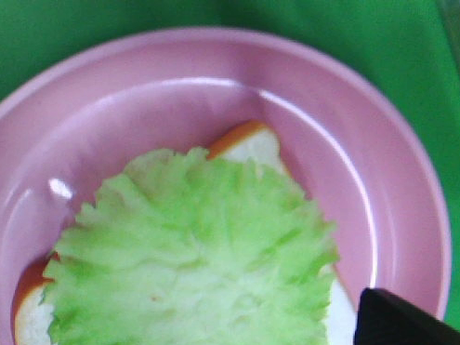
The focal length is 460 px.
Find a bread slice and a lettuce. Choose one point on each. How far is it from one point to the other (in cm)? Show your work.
Bread slice: at (252, 139), depth: about 17.3 cm
Lettuce: at (188, 292), depth: about 18.2 cm
Offset in the image plane: about 6.4 cm
Depth offset = 18.2 - 17.3 = 0.9 cm
Distance = sqrt(offset in the image plane^2 + depth offset^2) = sqrt(6.4^2 + 0.9^2) = 6.5 cm
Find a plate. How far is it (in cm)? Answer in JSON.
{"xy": [134, 95], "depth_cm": 17.2}
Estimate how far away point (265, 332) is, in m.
0.19
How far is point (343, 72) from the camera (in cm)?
16.0
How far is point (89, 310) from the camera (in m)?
0.18
